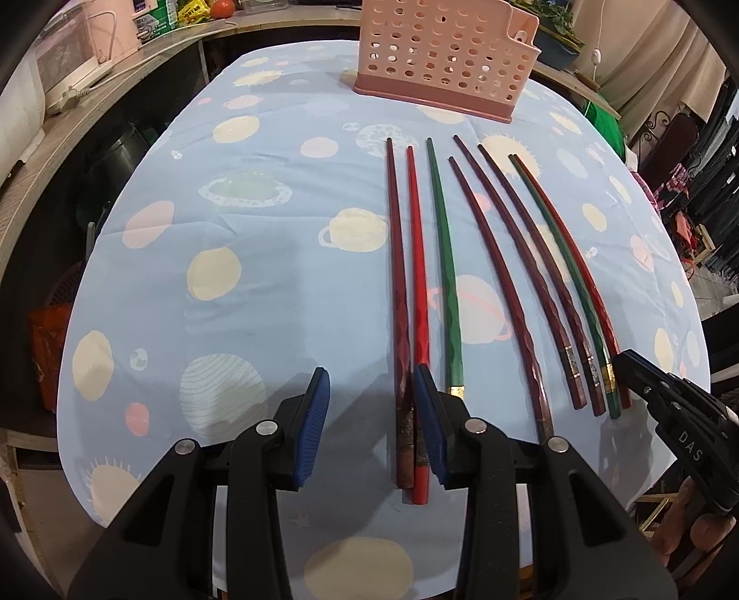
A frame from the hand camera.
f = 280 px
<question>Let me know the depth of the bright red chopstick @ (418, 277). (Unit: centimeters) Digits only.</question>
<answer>15.4</answer>
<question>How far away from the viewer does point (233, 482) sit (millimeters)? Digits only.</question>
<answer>53</answer>
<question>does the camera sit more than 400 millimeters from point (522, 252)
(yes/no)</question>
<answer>No.</answer>
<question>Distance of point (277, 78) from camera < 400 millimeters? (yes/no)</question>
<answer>Yes.</answer>
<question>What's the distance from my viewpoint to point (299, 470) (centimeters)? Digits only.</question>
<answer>6.5</answer>
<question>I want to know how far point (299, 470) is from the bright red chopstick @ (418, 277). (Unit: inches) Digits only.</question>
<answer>4.6</answer>
